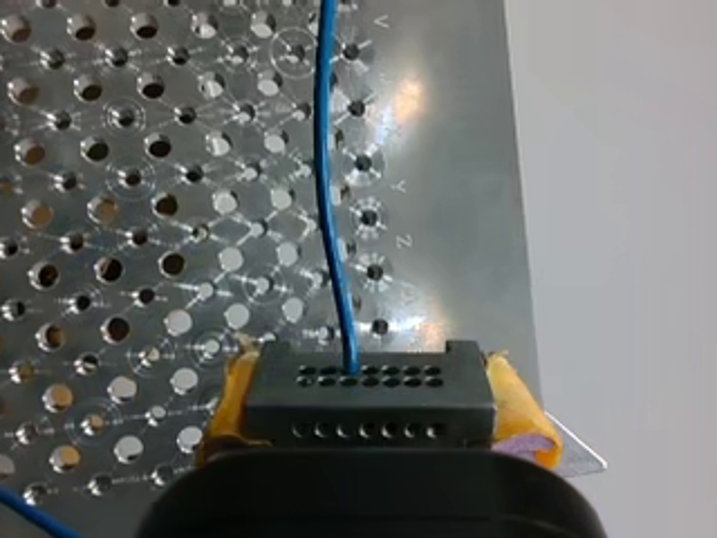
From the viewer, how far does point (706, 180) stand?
292 millimetres

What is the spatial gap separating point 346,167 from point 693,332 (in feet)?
0.55

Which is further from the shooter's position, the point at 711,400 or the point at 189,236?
the point at 711,400

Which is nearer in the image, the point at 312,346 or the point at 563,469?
the point at 312,346

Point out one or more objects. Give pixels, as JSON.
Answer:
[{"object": "black connector", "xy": [368, 393]}]

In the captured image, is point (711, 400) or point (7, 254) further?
point (711, 400)

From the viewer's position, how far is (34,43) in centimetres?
22.3

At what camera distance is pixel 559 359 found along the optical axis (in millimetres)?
275

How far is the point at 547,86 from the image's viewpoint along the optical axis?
274 mm

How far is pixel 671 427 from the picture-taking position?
28.6cm

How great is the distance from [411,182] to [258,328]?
0.253 ft

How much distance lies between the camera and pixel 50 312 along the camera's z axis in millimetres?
221

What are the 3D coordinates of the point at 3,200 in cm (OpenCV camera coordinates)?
(-11.4, -2.2, 21.9)

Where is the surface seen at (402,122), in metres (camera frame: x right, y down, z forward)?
(0.016, -0.054, 0.250)

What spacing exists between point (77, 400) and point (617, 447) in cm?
21.1

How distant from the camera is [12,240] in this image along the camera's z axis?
0.22 metres

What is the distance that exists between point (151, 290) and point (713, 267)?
23.2 cm

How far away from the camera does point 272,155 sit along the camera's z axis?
0.24m
